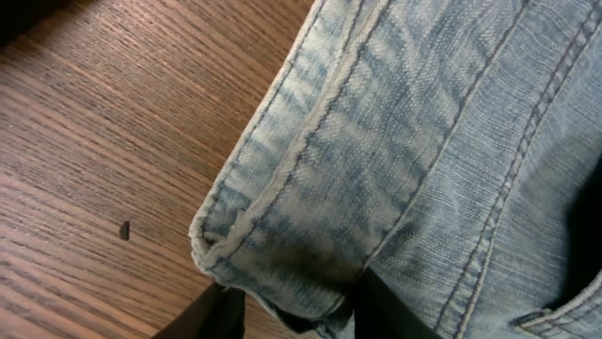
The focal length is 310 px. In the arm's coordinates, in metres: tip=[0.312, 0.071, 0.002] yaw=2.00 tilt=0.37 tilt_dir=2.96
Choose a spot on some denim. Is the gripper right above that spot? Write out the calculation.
Denim: at (410, 164)
Going straight down, the gripper lands at: (297, 276)
Gap right in the picture ≈ 0.040 m
Gap up in the picture ≈ 0.034 m
Picture right, in the arm's axes = (cos(yaw), sin(yaw)) = (cos(2.00), sin(2.00)) = (-0.416, 0.909)
Picture up, in the arm's axes = (-sin(yaw), cos(yaw)) = (-0.909, -0.416)
Move = gap right × picture right + gap up × picture up = 0.040 × (-0.416, 0.909) + 0.034 × (-0.909, -0.416) = (-0.048, 0.022) m
Target = tip + move = (0.312, 0.071) + (-0.048, 0.022) = (0.264, 0.093) m
Length of the move = √((-0.048)² + 0.022²) = 0.053 m
Lined up (within 0.02 m)? 0.053 ≥ 0.02, so no
